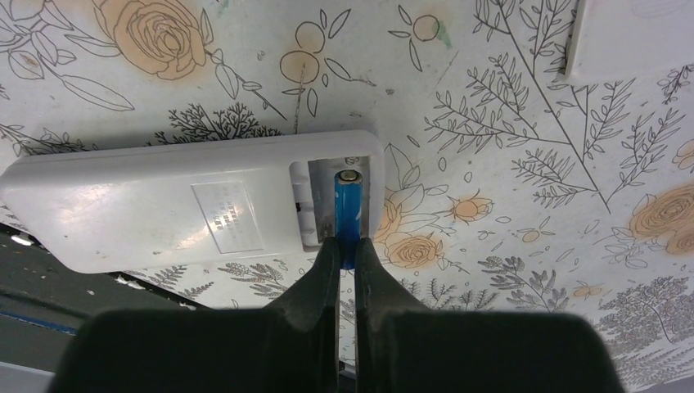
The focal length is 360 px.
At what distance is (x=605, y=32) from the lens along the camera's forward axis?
0.111 meters

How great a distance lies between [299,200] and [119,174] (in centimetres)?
6.1

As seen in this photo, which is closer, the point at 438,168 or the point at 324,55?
the point at 324,55

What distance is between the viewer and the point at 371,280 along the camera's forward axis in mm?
95

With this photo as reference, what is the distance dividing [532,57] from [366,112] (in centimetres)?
6.0

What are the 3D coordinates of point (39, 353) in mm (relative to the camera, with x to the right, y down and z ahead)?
(-191, 94, 216)

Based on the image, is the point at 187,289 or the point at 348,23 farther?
the point at 187,289

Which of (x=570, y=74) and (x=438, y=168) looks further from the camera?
(x=438, y=168)

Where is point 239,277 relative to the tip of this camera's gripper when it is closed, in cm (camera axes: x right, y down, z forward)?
(-5.9, 2.3, 4.0)

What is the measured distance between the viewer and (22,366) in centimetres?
22.4

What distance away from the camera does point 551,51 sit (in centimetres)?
12.1

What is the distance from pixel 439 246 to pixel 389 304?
116 mm

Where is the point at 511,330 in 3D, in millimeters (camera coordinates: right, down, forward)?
(15, 12, 32)

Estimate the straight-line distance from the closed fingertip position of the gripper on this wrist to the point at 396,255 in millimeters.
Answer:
50

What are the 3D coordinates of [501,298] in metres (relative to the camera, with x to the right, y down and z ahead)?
(0.101, 0.065, 0.235)

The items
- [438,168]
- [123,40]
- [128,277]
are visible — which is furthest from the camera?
[128,277]

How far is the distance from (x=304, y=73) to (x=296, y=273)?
112 mm

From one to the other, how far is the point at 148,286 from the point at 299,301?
145 mm

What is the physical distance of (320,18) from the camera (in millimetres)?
106

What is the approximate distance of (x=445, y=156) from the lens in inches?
5.81

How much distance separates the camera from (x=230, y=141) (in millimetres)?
126

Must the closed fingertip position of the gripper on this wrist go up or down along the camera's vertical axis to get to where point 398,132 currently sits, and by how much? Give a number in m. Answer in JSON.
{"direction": "up", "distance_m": 0.045}

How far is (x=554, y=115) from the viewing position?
13.9 cm

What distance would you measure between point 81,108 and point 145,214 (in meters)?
0.041

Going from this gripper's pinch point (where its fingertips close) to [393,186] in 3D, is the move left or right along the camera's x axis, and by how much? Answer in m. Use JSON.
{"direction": "right", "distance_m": 0.020}

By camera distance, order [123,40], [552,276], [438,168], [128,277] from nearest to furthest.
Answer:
1. [123,40]
2. [438,168]
3. [128,277]
4. [552,276]

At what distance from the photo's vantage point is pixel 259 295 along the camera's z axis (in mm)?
202
